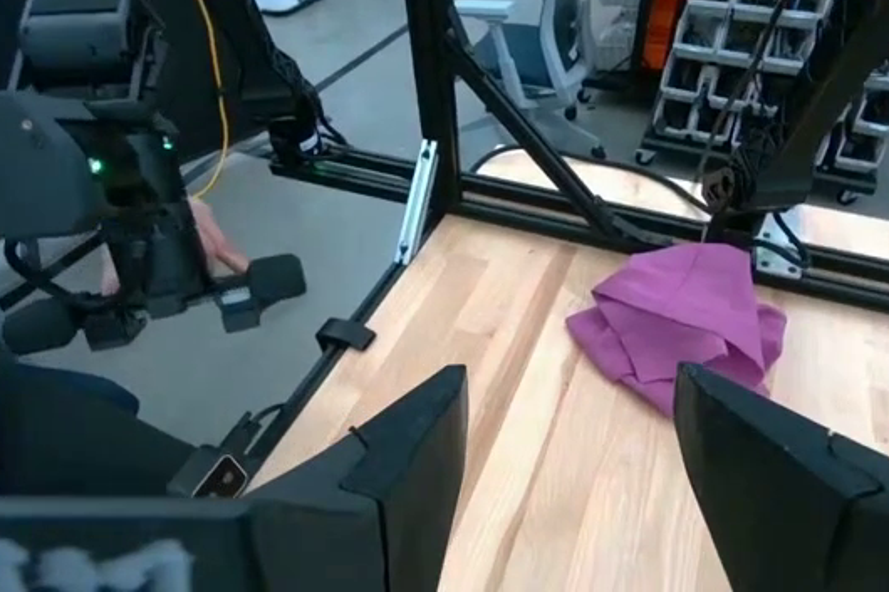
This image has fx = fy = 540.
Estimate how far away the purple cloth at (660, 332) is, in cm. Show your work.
Actual size ≈ 19.9 cm
Endpoints: (583, 350), (773, 308)
Apparent size = √((773 − 583)² + (350 − 308)²) = 195 px
Distance from the camera = focal length × actual size ÷ apparent size = 540 × 19.9 ÷ 195 = 55.1 cm
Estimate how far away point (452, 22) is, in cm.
54.7
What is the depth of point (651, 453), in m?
0.483
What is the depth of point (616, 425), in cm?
50.4
